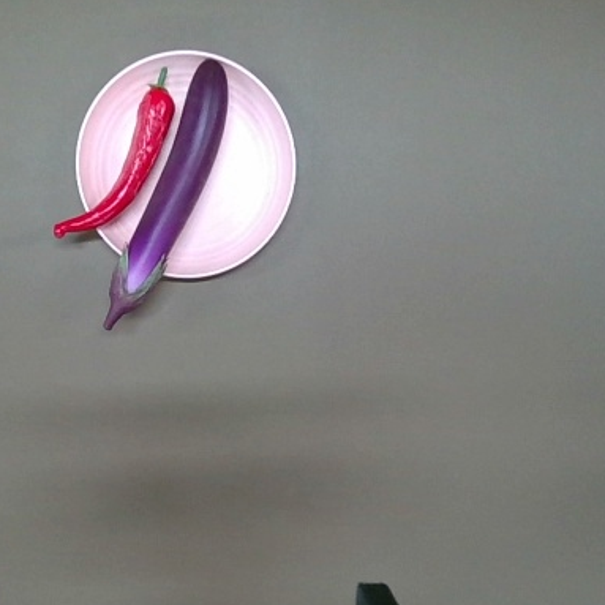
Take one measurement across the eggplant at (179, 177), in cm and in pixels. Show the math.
Physical size ≈ 23.0 cm
Opposite edges: (125, 313), (223, 68)
Apparent size = √((223 - 125)² + (313 - 68)²) = 264 px
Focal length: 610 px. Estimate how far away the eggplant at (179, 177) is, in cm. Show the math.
Distance = focal length · physical size / apparent size = 610 · 23.0 / 264 = 53.1 cm
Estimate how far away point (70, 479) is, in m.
0.621
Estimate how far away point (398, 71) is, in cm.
56.0
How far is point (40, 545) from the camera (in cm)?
63.3
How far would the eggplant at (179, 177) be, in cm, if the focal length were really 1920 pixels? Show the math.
Distance = focal length · physical size / apparent size = 1920 · 23.0 / 264 = 167.3 cm
